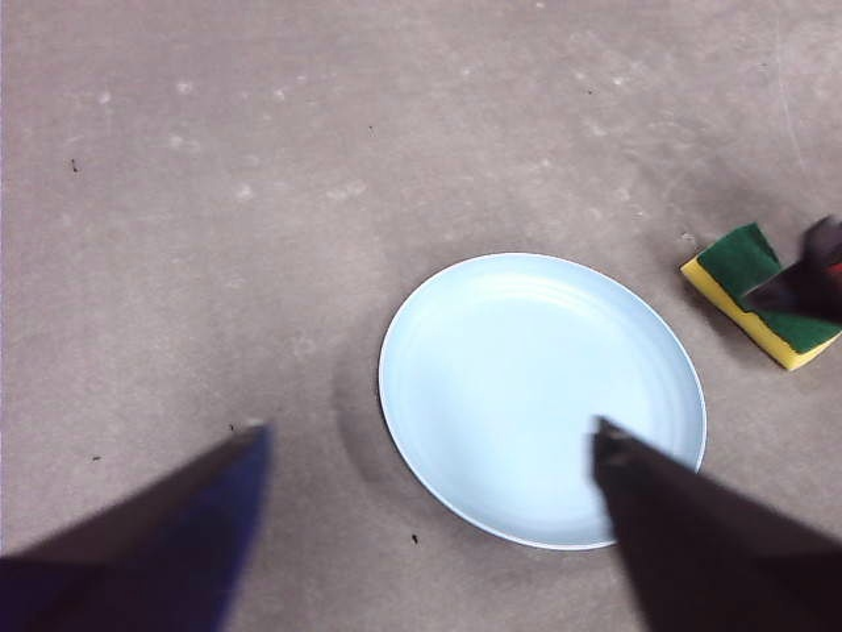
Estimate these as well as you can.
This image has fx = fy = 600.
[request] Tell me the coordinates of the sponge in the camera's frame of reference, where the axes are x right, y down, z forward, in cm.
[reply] [21.8, -4.0, 42.3]
